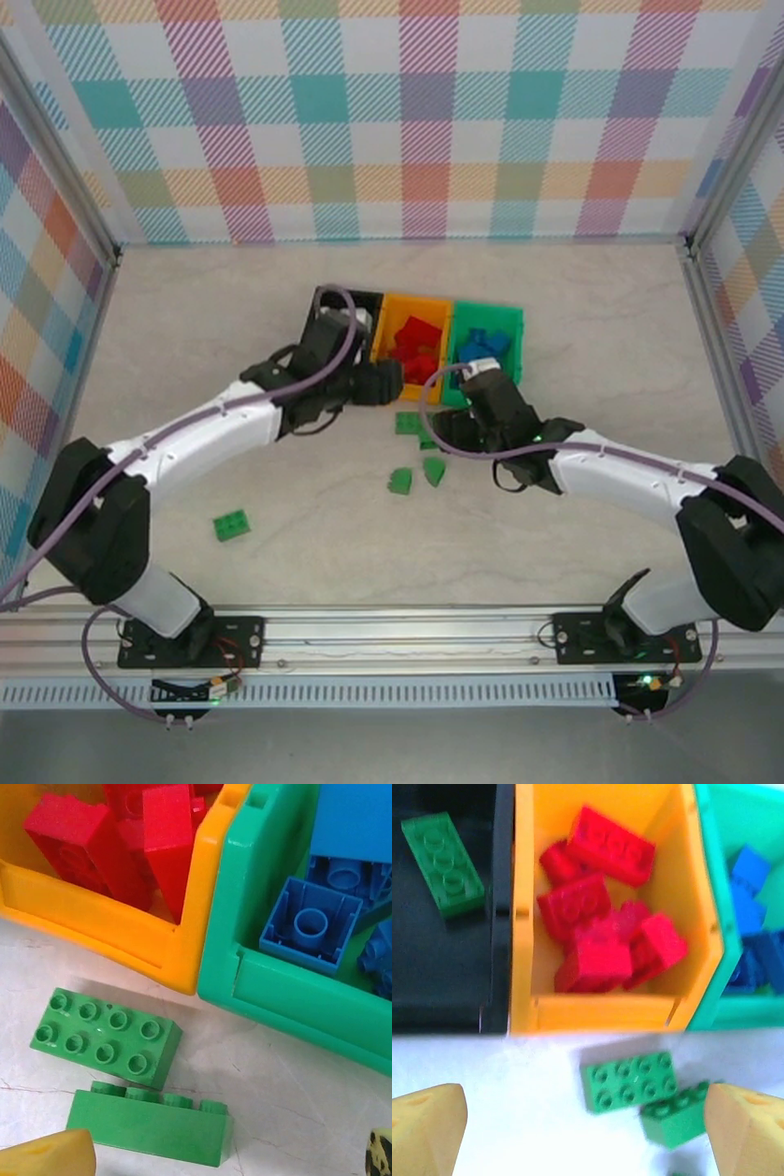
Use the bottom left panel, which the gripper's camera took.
Is the green bin at pixel (350, 1018) on the left or right of the gripper as seen in the photo? The answer is right.
As viewed from the wrist camera, by how much is the green bin at pixel (350, 1018) above or below the gripper's line? Looks like 1.0 centimeters up.
